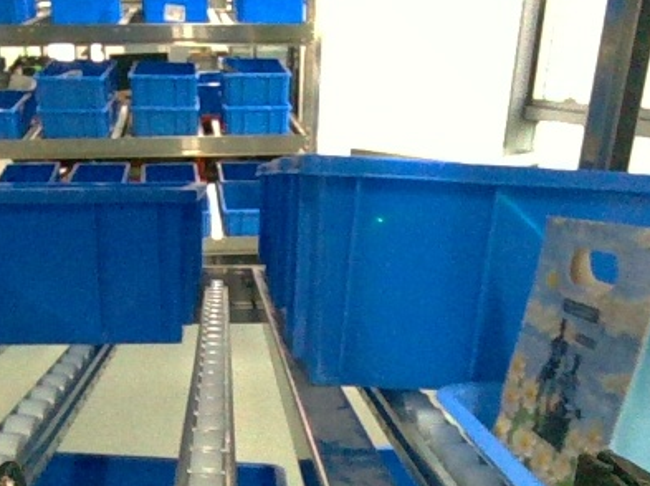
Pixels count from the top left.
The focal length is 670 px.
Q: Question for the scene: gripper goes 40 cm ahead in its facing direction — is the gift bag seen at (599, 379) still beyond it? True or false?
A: false
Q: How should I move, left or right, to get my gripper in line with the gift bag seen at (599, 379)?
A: right
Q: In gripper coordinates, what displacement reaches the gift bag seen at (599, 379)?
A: right 16.7 cm, down 11.9 cm and forward 19.5 cm
